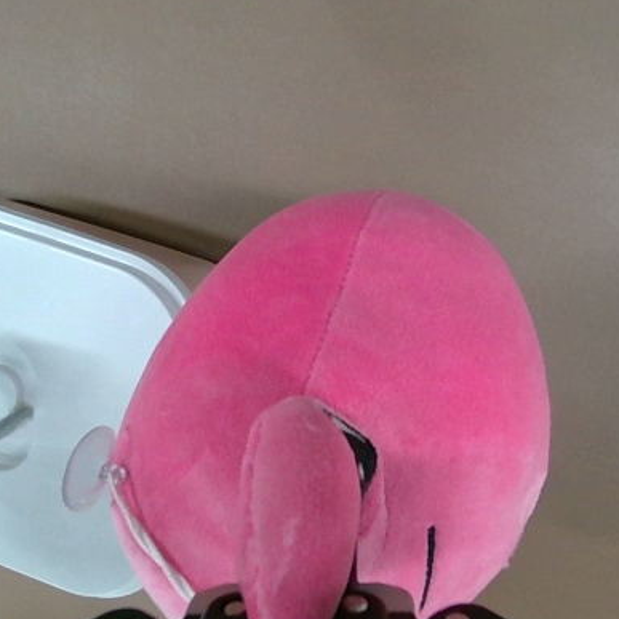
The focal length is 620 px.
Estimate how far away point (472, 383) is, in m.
0.187
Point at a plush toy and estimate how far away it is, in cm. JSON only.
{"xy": [338, 411], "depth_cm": 16.7}
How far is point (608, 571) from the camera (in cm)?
48.3
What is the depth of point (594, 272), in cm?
43.4
